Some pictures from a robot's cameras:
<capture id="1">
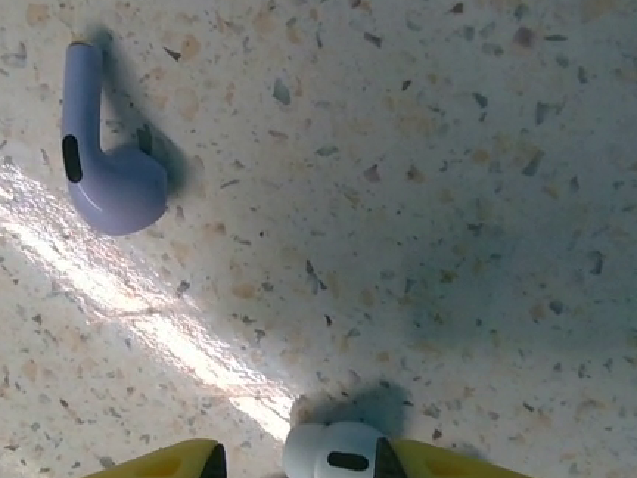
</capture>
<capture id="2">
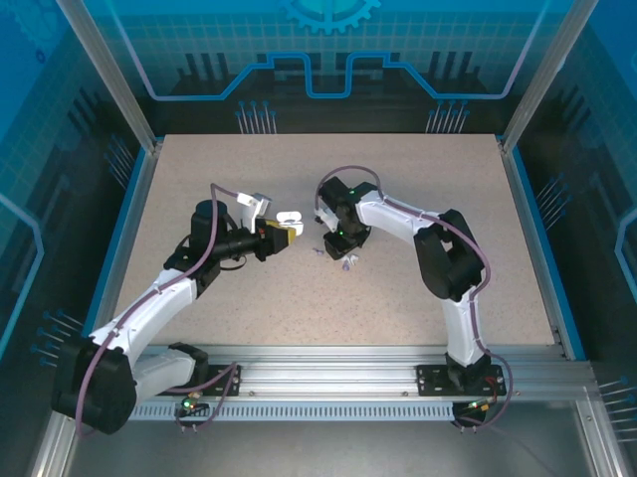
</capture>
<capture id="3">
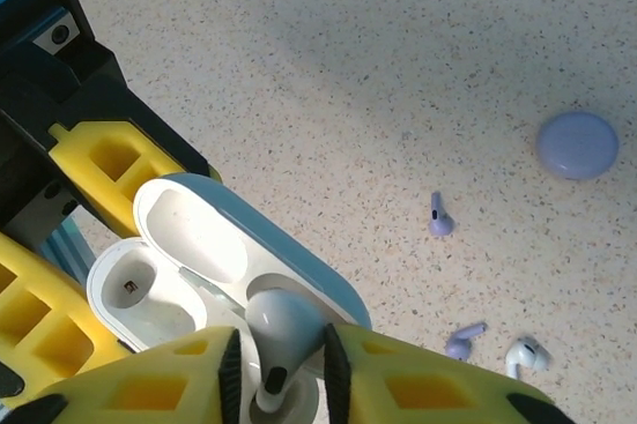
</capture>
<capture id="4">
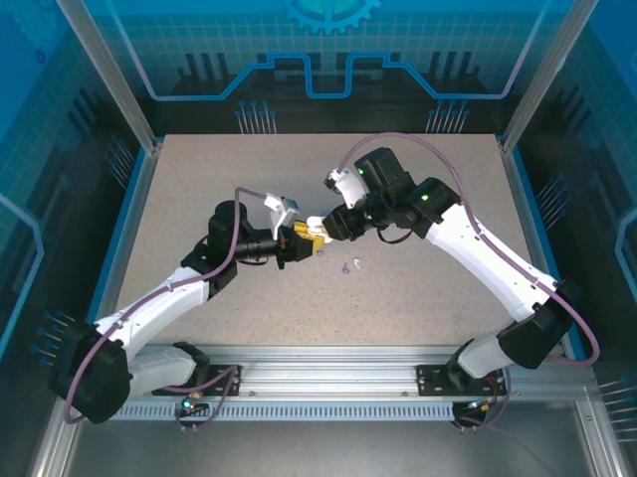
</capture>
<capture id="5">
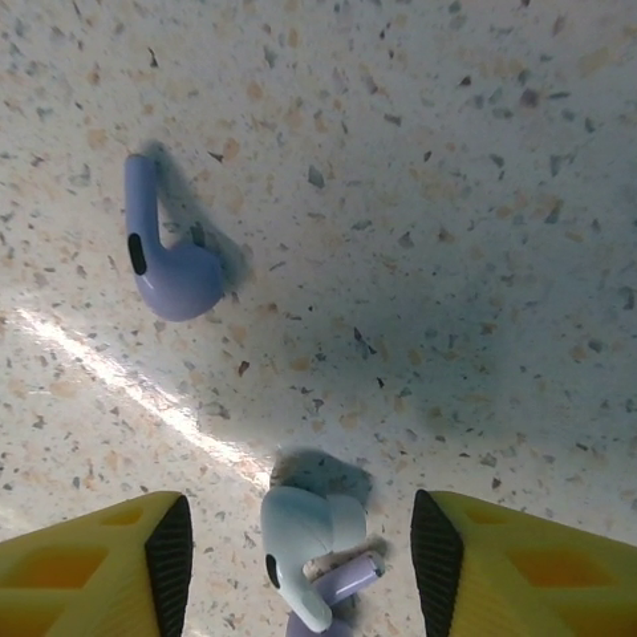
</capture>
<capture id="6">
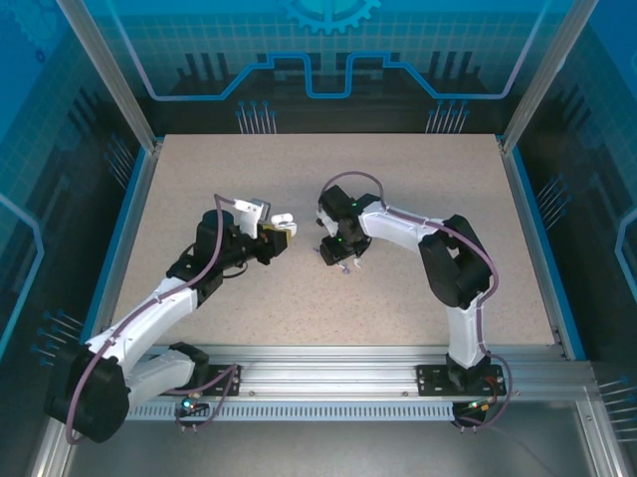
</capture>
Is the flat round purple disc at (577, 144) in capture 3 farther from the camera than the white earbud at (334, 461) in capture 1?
Yes
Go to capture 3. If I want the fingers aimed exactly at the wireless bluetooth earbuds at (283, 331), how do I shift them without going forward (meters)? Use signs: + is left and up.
[0.000, 0.006]
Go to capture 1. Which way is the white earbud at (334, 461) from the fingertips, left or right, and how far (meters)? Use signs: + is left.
-0.007
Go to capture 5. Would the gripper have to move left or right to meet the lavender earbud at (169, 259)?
left
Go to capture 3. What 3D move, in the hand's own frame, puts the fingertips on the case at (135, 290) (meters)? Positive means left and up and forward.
[0.034, 0.002, 0.015]
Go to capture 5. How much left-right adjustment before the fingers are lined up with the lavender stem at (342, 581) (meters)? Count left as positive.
-0.010
